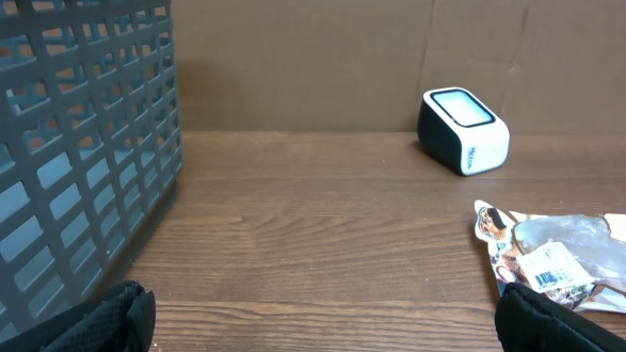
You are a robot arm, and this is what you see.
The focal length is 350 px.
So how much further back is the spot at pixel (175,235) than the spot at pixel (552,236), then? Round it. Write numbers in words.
Six centimetres.
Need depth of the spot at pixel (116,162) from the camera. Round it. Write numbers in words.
Twenty-eight centimetres.
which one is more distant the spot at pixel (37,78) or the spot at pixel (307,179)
The spot at pixel (307,179).
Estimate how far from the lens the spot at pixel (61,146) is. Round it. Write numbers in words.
Twenty-one centimetres.
